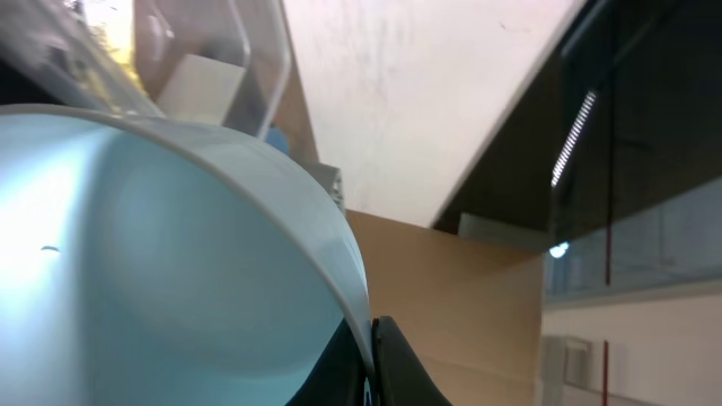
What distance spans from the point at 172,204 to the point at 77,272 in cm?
3.7

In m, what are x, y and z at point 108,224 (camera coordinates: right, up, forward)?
(-0.084, -0.007, 0.120)

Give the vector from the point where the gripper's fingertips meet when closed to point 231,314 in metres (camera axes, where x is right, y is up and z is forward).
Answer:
(-0.047, -0.006, 0.036)

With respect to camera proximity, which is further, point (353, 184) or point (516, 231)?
point (516, 231)

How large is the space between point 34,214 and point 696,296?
1.66 meters

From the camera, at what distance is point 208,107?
0.28 metres

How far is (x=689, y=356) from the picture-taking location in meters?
1.22

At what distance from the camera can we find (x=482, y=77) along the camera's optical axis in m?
0.54

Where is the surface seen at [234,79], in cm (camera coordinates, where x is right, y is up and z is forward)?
(-10.4, 9.9, 29.3)

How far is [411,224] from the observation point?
4.172ft

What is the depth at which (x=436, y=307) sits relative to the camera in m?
1.19

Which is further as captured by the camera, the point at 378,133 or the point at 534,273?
the point at 534,273

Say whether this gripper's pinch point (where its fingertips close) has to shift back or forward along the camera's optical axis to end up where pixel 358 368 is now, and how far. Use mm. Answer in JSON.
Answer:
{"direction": "back", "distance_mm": 29}

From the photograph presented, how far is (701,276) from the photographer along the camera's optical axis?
3.957ft

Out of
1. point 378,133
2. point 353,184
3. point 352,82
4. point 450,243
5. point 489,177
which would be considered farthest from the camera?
point 450,243

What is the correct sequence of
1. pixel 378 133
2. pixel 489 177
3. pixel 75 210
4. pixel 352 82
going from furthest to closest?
pixel 489 177 > pixel 378 133 > pixel 352 82 > pixel 75 210

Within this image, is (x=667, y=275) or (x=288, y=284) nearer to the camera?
(x=288, y=284)

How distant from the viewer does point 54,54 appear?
180 millimetres

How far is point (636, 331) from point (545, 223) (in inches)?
29.16

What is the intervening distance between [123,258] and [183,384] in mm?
49

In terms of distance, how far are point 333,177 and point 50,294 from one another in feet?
1.85

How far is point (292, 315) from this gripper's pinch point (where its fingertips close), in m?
0.04

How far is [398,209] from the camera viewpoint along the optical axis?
1169 mm

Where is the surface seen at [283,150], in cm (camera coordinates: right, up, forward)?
(-11.0, 7.2, 50.3)

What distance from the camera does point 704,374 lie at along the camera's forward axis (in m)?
1.18

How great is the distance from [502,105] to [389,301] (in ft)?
2.57

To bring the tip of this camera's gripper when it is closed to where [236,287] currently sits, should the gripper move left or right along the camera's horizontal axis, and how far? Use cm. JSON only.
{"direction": "left", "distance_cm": 4.4}
